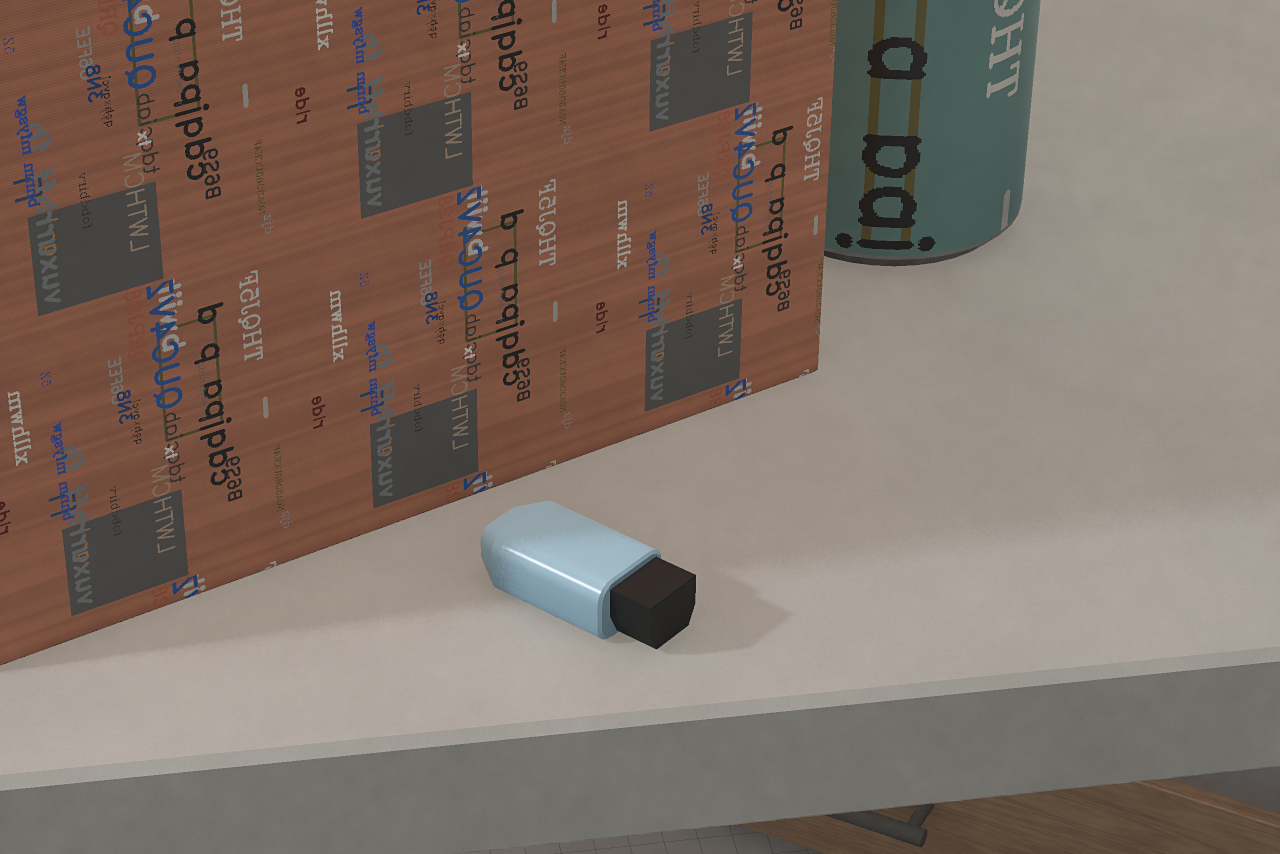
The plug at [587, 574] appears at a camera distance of 22 in.
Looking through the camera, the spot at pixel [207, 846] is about 22 in away.
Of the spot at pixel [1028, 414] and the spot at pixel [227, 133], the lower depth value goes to the spot at pixel [227, 133].
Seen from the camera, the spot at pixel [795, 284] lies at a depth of 25 in.
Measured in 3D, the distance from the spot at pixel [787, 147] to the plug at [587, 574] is 4 in.
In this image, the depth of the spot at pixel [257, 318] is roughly 22 in.
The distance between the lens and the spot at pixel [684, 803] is 22 in.
